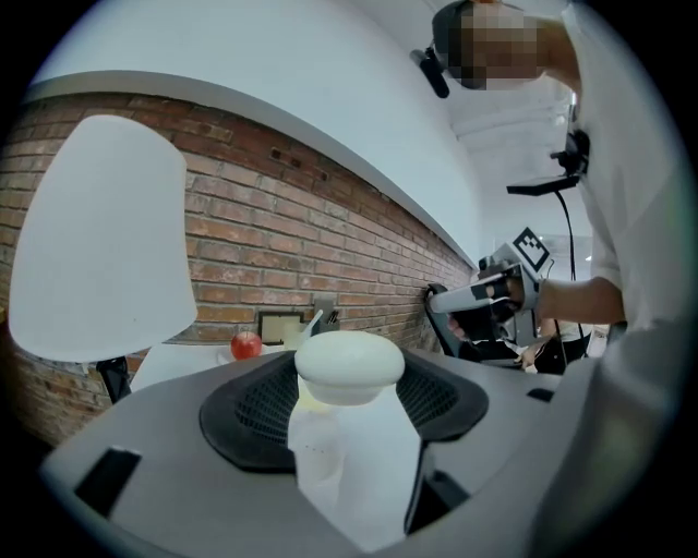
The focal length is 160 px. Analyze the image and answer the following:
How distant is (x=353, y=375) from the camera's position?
7.0 cm

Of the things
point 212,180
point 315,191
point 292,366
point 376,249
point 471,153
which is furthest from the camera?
point 471,153

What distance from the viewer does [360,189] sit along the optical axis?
25.26 inches

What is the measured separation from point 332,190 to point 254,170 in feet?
0.878

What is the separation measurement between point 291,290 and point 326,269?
14.3cm

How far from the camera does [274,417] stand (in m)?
0.063

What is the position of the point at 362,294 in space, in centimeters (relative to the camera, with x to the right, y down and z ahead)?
(4.4, 7.1, 71.3)

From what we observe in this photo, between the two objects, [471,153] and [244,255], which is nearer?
[244,255]

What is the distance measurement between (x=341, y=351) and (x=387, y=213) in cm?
81.9

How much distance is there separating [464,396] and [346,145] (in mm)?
582

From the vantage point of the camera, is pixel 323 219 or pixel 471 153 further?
pixel 471 153

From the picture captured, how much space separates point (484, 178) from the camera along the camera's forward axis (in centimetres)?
221.6

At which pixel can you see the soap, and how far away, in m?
(349,364), 0.072 m

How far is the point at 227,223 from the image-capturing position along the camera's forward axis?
13.49 inches

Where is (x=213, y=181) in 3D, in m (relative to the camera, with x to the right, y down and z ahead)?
(-0.344, -0.241, 0.300)

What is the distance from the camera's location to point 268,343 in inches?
17.13

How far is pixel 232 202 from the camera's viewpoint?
0.343 meters

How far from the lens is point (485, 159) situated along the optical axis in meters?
1.793
